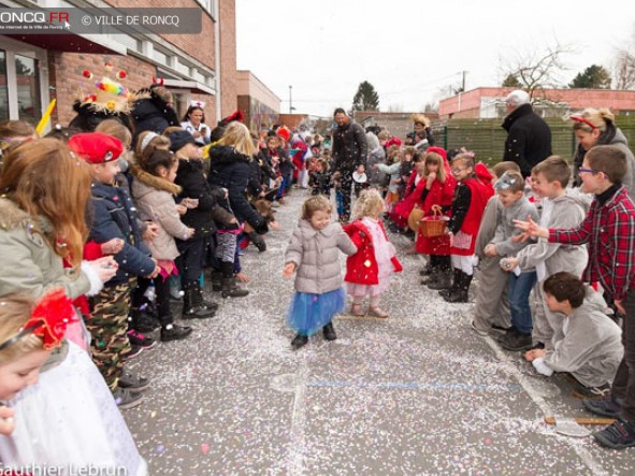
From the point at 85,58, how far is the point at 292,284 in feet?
17.9

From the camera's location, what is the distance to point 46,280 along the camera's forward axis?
230 centimetres

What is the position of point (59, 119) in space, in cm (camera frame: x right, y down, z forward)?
(-401, -184, 775)

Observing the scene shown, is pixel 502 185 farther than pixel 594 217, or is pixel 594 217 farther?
pixel 502 185

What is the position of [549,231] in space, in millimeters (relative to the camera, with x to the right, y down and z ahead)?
(1666, -46, 3433)

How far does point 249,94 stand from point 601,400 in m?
29.2

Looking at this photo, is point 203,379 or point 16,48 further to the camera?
point 16,48

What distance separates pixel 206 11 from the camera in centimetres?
1644

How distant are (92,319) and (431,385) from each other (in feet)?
8.09

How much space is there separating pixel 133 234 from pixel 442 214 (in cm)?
383

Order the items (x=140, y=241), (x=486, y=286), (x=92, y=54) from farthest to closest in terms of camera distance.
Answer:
1. (x=92, y=54)
2. (x=486, y=286)
3. (x=140, y=241)

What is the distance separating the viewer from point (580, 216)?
3.68 metres

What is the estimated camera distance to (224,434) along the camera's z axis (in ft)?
10.1

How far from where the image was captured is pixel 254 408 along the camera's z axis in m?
3.36

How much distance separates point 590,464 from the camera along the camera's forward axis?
8.93 ft

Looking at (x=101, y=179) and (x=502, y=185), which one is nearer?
(x=101, y=179)

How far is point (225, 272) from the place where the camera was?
19.5 feet

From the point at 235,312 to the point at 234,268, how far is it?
1.17m

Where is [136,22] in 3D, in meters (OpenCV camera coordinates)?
(-3.83, -4.59, 10.52)

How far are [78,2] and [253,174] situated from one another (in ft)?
14.8

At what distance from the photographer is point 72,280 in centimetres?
243

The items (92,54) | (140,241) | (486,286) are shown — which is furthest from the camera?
(92,54)

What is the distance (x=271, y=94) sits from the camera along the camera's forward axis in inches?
1697
